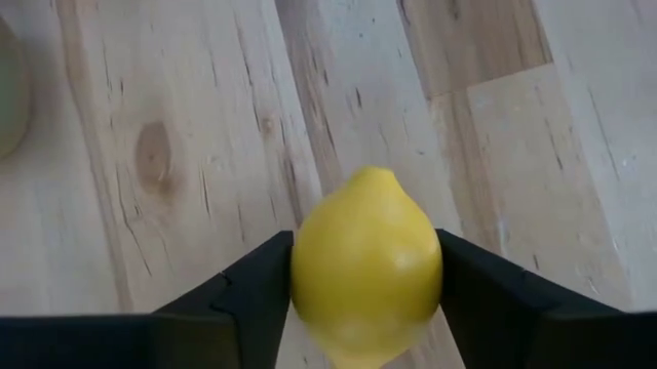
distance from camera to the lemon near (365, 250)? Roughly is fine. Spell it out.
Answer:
Eight centimetres
